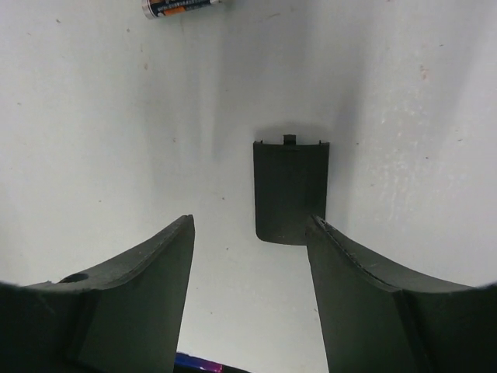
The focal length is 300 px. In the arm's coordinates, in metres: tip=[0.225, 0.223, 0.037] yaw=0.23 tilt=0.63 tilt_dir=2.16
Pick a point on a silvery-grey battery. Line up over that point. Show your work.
Silvery-grey battery: at (152, 13)
Where the gripper would land: (259, 208)
Gap right in the image ≈ -0.050 m
Gap up in the image ≈ 0.098 m
Image right, in the arm's axes = (cos(yaw), sin(yaw)) = (cos(0.23), sin(0.23)) = (0.974, 0.228)
Image up, in the arm's axes = (-sin(yaw), cos(yaw)) = (-0.228, 0.974)
Move = gap right * image right + gap up * image up = -0.050 * (0.974, 0.228) + 0.098 * (-0.228, 0.974) = (-0.071, 0.084) m
Goal = tip + move = (0.225, 0.223) + (-0.071, 0.084) = (0.154, 0.307) m
Distance to move = sqrt((-0.071)^2 + 0.084^2) = 0.110 m
Lined up before moving (within 0.02 m)? 0.110 >= 0.02, so no
